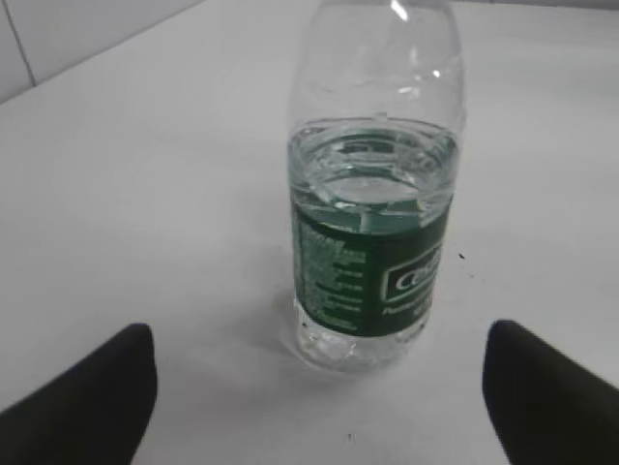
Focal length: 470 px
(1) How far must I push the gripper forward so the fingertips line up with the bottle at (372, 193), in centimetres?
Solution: 4.6 cm.
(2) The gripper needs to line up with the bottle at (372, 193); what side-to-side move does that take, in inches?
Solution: 0.7 in to the right.
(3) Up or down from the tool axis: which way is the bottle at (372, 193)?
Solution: Up.
